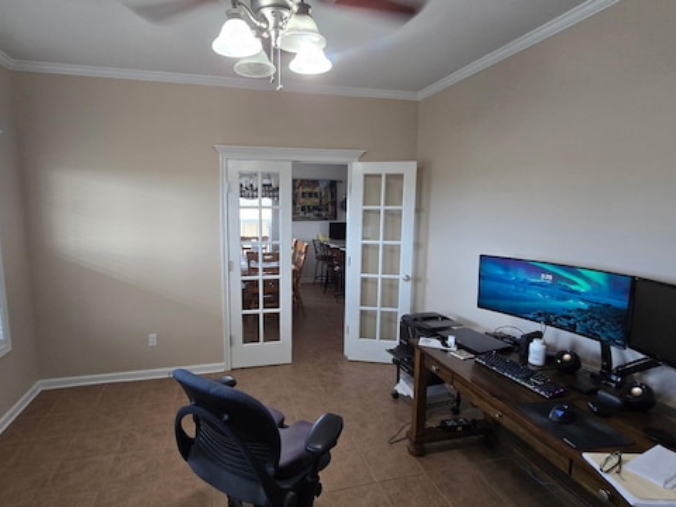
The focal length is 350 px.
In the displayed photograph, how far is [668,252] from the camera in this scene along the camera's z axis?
5.76 ft

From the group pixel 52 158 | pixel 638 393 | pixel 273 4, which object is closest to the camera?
pixel 273 4

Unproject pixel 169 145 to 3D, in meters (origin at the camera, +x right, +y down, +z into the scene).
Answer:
(-1.45, -0.92, 2.92)

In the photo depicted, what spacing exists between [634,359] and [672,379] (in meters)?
0.17

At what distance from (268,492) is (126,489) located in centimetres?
118

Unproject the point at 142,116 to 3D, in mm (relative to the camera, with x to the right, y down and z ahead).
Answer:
(-1641, -1148, 2826)

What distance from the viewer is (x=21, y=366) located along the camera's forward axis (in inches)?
100

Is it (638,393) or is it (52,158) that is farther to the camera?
(52,158)

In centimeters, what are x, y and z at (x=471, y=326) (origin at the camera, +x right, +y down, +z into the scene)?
(105, 58, 296)

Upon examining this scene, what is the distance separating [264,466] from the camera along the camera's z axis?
1.28 meters

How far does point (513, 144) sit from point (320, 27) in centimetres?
151

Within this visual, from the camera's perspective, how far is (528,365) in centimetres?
203

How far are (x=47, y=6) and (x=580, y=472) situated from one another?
329 cm

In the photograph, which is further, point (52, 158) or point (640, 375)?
point (52, 158)

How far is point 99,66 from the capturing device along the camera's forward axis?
8.67 ft

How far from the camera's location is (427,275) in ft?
11.6

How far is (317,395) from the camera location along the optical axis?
9.74ft

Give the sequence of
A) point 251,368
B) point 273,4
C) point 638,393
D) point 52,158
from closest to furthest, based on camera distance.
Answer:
point 273,4
point 638,393
point 52,158
point 251,368

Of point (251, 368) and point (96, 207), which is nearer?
point (96, 207)

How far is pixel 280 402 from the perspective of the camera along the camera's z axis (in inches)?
111

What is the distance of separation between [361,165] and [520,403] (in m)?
2.41

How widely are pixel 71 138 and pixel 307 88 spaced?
2.02 meters

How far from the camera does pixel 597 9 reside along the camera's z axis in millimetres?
1985
